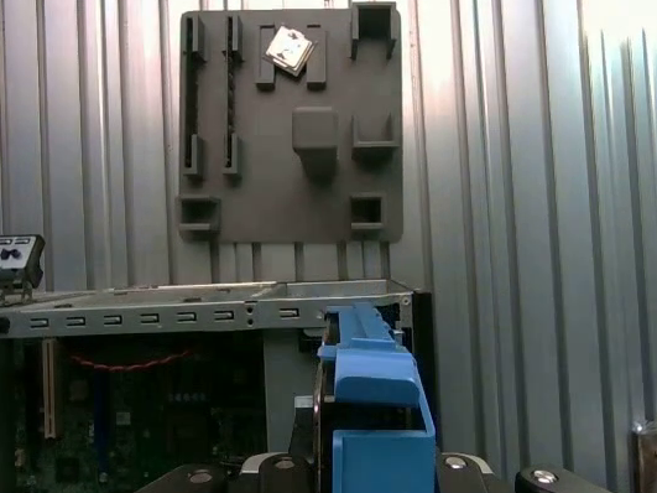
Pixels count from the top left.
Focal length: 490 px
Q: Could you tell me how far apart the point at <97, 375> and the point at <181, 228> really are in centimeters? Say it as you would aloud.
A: Sixteen centimetres
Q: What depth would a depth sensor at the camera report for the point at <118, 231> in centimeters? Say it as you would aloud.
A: Forty-six centimetres
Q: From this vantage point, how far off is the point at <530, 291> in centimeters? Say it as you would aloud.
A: Forty-six centimetres
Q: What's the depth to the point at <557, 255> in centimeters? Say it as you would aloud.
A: Forty-six centimetres
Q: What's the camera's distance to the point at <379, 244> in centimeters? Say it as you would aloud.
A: Forty-six centimetres
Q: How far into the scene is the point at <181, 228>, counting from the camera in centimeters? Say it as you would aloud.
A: Forty-two centimetres
